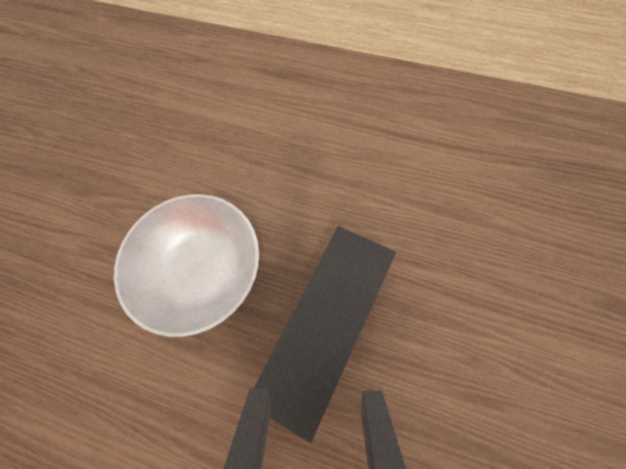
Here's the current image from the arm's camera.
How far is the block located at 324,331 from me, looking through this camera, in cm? About 25.9cm.
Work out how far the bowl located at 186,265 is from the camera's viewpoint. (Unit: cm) Roughly 35.4cm from the viewpoint.
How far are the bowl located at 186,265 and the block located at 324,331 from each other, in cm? Just about 18.0cm.
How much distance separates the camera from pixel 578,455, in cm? That's 27.9cm.
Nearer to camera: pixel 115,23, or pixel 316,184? Pixel 316,184 is closer to the camera.
